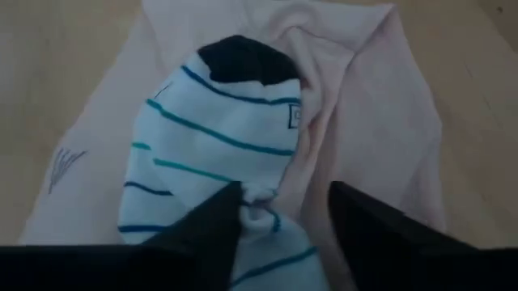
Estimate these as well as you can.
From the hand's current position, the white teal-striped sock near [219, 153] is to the left.
